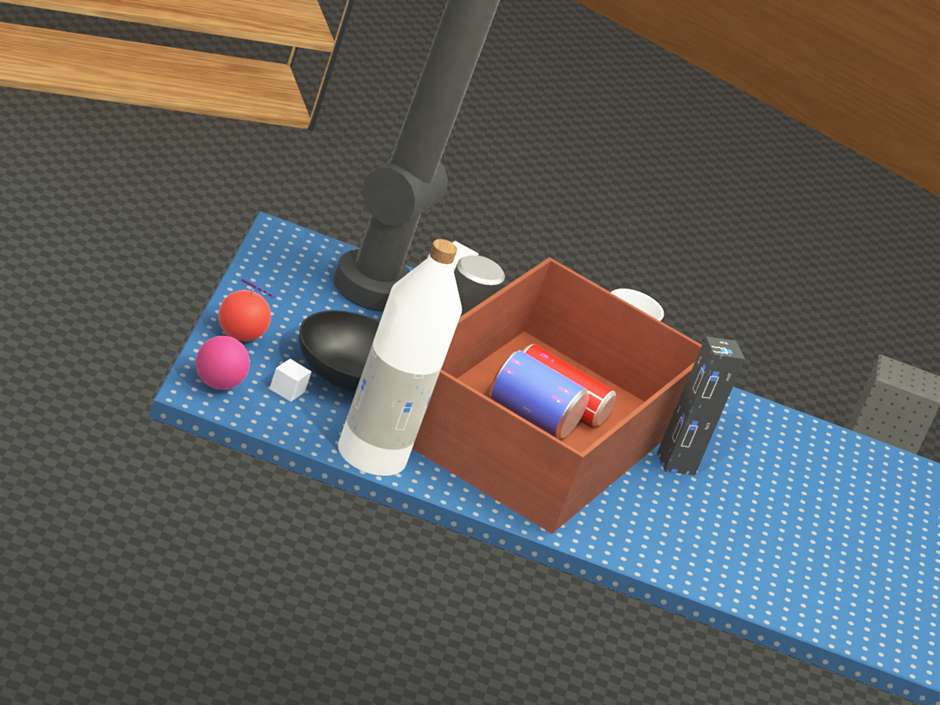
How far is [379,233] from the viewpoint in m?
3.789

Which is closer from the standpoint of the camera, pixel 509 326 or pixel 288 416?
pixel 288 416

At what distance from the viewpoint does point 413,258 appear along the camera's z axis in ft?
17.576

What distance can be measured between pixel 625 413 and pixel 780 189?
7.705 ft

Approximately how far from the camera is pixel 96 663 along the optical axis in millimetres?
4125

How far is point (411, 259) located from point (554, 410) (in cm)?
172.7

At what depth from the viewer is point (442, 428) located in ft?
11.635

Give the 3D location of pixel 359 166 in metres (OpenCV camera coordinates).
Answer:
(-0.216, -0.363, 5.586)

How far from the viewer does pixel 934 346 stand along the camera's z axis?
569.3 cm

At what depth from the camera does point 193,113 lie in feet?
18.244

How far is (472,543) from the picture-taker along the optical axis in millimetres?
4655

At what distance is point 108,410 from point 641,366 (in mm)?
1169

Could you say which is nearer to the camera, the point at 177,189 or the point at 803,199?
the point at 177,189

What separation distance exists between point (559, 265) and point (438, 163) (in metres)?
0.224

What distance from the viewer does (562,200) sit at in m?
5.723

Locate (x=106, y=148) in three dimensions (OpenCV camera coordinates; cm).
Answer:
(-68.0, -38.1, 534.6)

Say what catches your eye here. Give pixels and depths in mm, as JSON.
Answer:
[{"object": "block", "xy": [290, 380], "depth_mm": 3573}, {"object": "ball", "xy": [222, 363], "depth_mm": 3516}]

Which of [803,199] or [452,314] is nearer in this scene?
[452,314]
